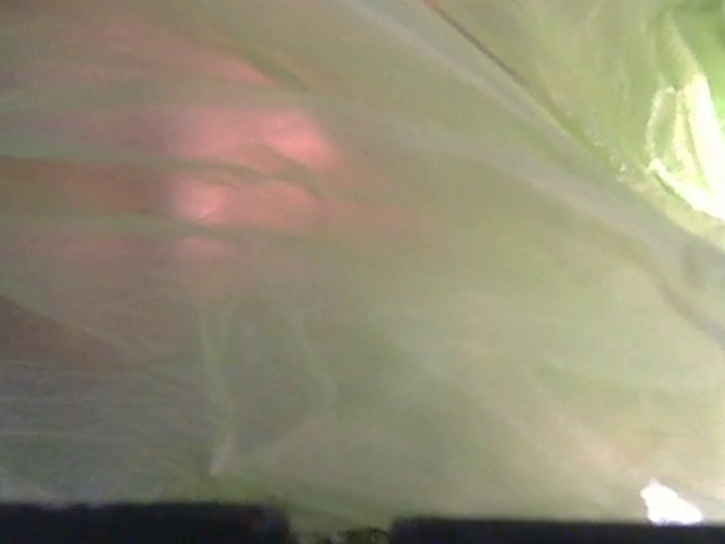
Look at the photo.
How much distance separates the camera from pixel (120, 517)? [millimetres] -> Approx. 34 millimeters.
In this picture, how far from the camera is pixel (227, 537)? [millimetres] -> Approx. 35 millimeters.
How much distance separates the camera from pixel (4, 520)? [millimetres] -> Approx. 34 millimeters.
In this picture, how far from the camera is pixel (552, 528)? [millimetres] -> Approx. 34 millimeters.
